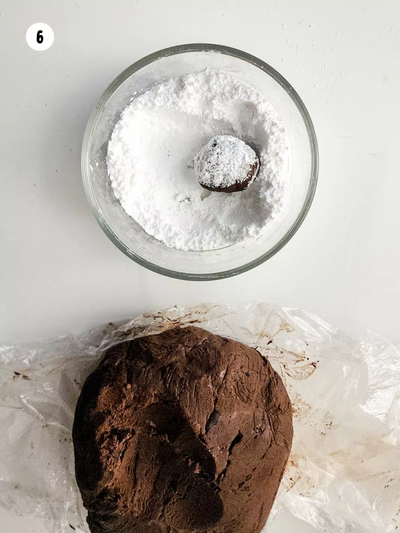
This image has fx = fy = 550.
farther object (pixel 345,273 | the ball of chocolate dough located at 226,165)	pixel 345,273
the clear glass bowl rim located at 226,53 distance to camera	293mm
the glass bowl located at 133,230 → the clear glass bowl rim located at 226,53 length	108mm
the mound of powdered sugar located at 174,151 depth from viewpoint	308mm
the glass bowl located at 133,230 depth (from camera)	312mm
